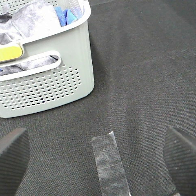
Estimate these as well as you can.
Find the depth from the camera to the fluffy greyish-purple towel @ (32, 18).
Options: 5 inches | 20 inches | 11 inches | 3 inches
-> 20 inches
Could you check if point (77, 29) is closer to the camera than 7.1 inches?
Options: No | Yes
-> No
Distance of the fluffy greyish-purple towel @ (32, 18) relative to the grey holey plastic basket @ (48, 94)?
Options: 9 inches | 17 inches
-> 9 inches
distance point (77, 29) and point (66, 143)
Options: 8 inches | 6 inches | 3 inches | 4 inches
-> 8 inches
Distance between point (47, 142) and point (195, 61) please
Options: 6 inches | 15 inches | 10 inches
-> 15 inches
